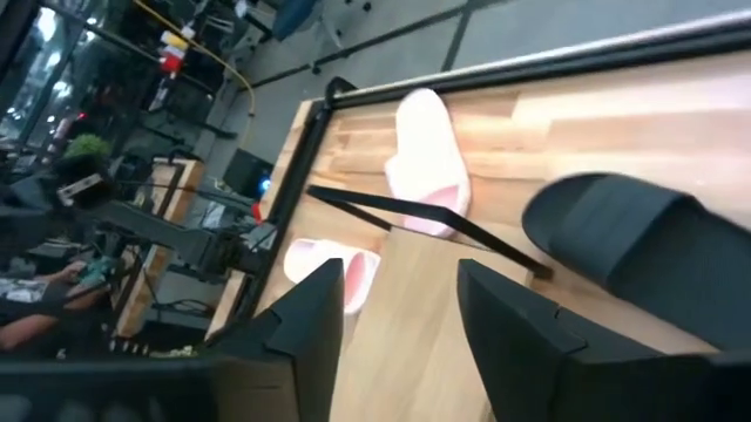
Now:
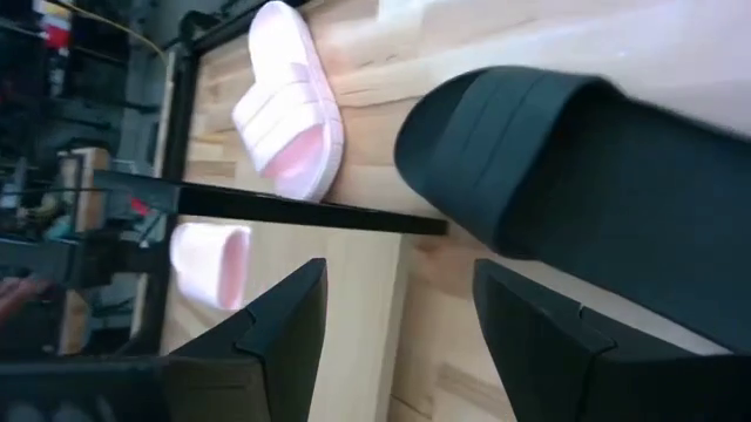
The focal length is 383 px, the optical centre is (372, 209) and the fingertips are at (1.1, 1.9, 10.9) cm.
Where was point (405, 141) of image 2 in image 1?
[533, 211]
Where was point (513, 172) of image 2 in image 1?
[626, 243]
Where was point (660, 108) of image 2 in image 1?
[729, 220]
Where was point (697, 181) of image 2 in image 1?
[750, 269]
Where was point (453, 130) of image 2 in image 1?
[578, 210]
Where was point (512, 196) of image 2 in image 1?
[623, 257]
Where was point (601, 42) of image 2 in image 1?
[685, 172]
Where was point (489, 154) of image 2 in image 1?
[609, 228]
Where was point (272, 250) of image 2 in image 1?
[403, 271]
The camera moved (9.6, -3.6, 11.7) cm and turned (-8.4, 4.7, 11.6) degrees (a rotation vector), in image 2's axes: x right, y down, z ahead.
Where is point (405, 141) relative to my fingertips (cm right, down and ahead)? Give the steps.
Same point in image 1: (533, 211)
Lens distortion: small
Corrected for the turn = (533, 211) rotated by (8.4, -4.7, -11.6) degrees = (491, 127)
Shift in x = 491 - 405 = 86 px
Pixels from centre = 491 - 372 = 119 px
Depth = (focal length * move right - pixels from centre * move ahead) / shift = (383 * 9.6 - 119 * 11.7) / 86 = (3676.8 - 1392.3) / 86 = 2284.5 / 86 = 26.6 cm
Right of the camera = (x - centre x) * depth / focal length = (405 - 372) * 26.6 / 383 = 2.3 cm
Down from the camera = (y - centre y) * depth / focal length = (141 - 209) * 26.6 / 383 = -4.7 cm
Offset = (right, down, depth) - fingertips = (2.3, -4.7, 26.6) - (1.1, 1.9, 10.9) = (1.2, -6.6, 15.7) cm
Is that point where the fingertips would close? no
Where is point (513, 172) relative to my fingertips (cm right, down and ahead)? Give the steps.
Same point in image 1: (626, 243)
Lens distortion: small
Corrected for the turn = (626, 243) rotated by (8.4, -4.7, -11.6) degrees = (581, 140)
Shift in x = 581 - 513 = 68 px
Pixels from centre = 581 - 372 = 209 px
Depth = (focal length * move right - pixels from centre * move ahead) / shift = (383 * 9.6 - 209 * 11.7) / 68 = (3676.8 - 2445.3) / 68 = 1231.5 / 68 = 18.1 cm
Right of the camera = (x - centre x) * depth / focal length = (513 - 372) * 18.1 / 383 = 6.7 cm
Down from the camera = (y - centre y) * depth / focal length = (172 - 209) * 18.1 / 383 = -1.7 cm
Offset = (right, down, depth) - fingertips = (6.7, -1.7, 18.1) - (1.1, 1.9, 10.9) = (5.6, -3.6, 7.2) cm
Is that point where the fingertips would close? no
